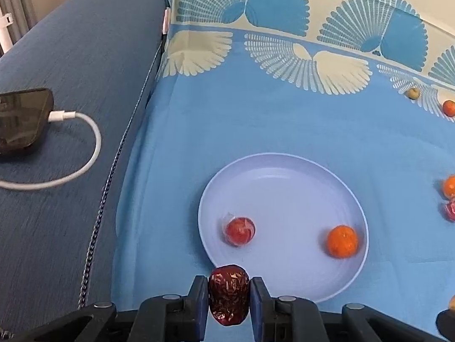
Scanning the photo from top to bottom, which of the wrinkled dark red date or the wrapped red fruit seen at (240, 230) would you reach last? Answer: the wrinkled dark red date
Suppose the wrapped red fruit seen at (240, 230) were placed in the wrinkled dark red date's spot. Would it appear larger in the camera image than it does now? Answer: yes
